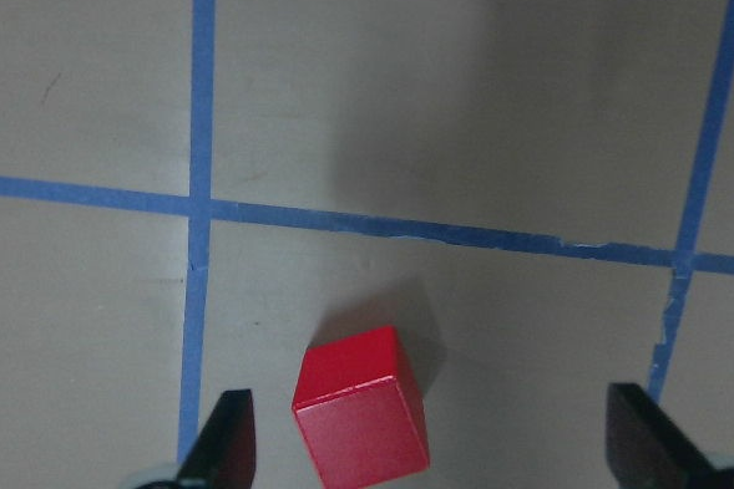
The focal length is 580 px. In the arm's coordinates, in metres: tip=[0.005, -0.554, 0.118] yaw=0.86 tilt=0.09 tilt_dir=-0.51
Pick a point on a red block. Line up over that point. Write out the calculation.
Red block: pixel (357, 405)
Going straight down, the gripper lands at: (403, 259)
Gap right in the picture ≈ -0.024 m
Gap up in the picture ≈ -0.049 m
Picture right, in the arm's axes = (cos(yaw), sin(yaw)) = (cos(0.86), sin(0.86)) = (0.652, 0.758)
Picture up, in the arm's axes = (-sin(yaw), cos(yaw)) = (-0.758, 0.652)
Move = gap right × picture right + gap up × picture up = -0.024 × (0.652, 0.758) + (-0.049) × (-0.758, 0.652) = (0.021, -0.050) m
Goal = tip + move = (0.005, -0.554) + (0.021, -0.050) = (0.026, -0.604) m
Length of the move = √(0.021² + (-0.050)²) = 0.054 m
Lined up already (within 0.02 m)? 0.054 ≥ 0.02, so no
